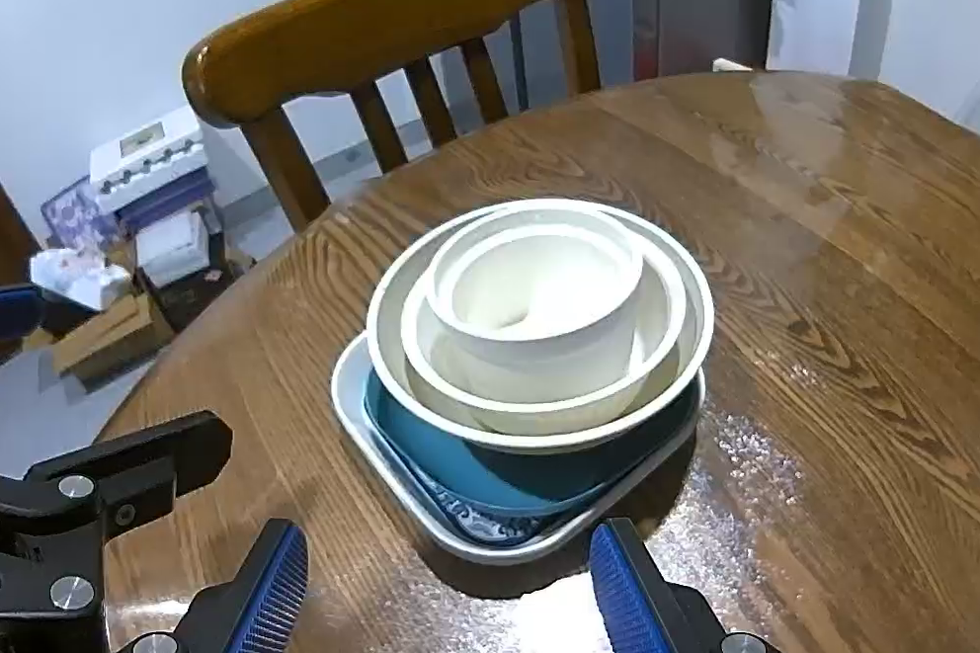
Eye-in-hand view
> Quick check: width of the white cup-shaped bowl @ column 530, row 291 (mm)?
Roughly 77 mm.
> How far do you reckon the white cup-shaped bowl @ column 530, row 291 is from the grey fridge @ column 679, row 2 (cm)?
Roughly 116.9 cm.
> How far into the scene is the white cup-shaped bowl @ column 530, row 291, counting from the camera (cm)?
Roughly 26.2 cm.
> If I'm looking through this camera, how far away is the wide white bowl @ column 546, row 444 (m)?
Roughly 0.200 m.
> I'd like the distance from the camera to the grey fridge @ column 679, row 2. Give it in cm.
Roughly 104.6 cm.
